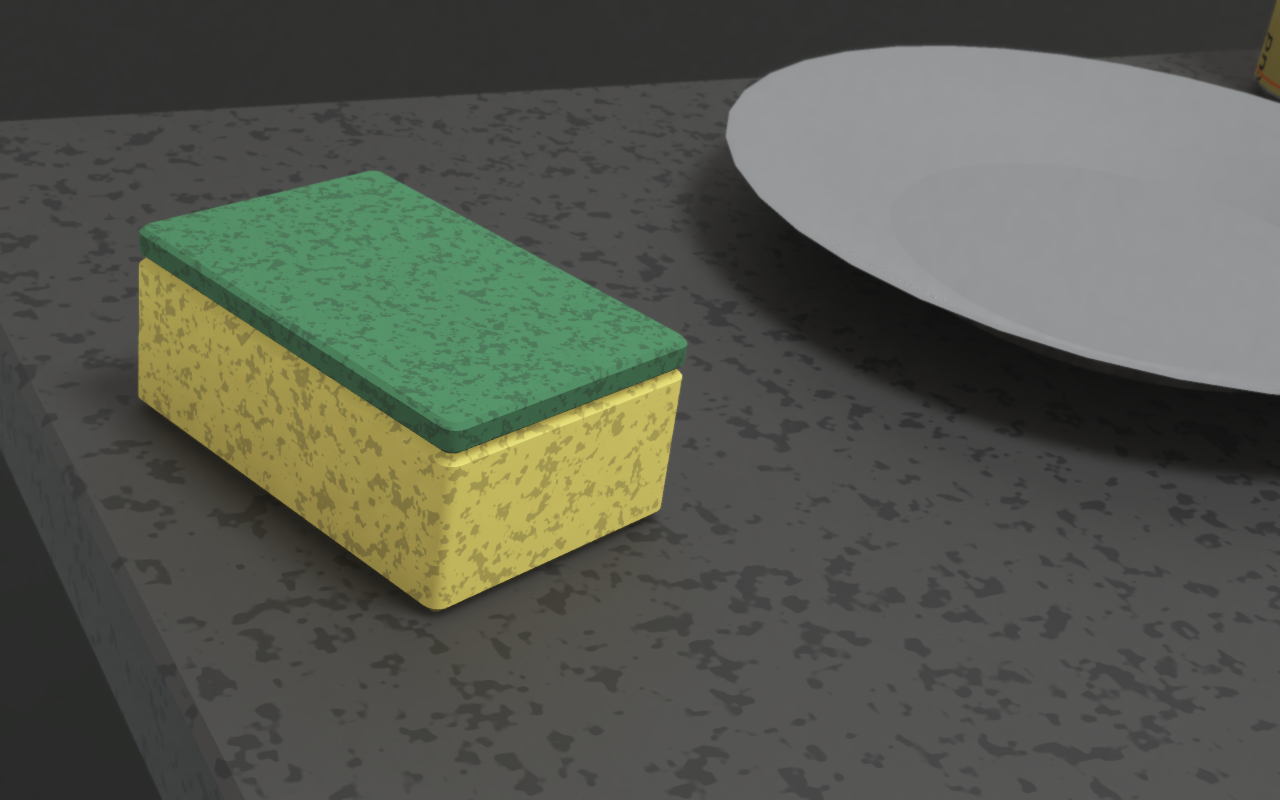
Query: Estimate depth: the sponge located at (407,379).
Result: 12.6 inches.
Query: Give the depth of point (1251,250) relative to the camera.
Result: 20.5 inches.
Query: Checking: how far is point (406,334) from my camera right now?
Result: 13.1 inches.
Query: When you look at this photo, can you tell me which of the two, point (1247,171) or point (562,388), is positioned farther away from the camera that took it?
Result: Point (1247,171).
